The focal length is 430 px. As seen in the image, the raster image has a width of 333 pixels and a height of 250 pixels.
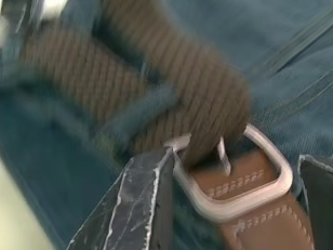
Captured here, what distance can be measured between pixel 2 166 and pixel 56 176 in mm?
39

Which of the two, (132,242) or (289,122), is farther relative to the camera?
(289,122)

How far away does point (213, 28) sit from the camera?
9.87 inches

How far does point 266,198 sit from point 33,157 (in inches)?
4.03

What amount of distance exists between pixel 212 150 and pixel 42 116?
8.3 centimetres

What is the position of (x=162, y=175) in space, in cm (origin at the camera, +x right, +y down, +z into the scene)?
(-0.1, 1.0, 8.1)

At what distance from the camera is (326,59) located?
222 millimetres

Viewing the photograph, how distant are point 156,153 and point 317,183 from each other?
0.116 ft

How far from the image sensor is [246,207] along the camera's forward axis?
0.465 ft

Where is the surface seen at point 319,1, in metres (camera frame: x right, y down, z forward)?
(0.097, -0.079, 0.259)

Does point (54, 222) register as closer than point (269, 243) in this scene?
No

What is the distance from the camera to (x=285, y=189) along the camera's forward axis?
0.146m

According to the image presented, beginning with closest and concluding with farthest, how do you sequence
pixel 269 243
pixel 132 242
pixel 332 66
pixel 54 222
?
pixel 132 242 < pixel 269 243 < pixel 54 222 < pixel 332 66

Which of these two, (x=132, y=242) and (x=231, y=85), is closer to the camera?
(x=132, y=242)

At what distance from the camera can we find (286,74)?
0.717ft

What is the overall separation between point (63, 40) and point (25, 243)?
85 mm

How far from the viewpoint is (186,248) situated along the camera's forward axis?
149 millimetres

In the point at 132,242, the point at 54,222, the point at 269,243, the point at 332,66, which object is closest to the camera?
the point at 132,242

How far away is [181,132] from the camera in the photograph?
0.505 feet

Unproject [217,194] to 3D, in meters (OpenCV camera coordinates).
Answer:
(0.018, 0.024, 0.146)

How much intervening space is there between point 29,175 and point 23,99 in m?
0.037

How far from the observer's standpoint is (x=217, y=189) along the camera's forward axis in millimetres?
147

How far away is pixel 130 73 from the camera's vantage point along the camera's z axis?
165mm
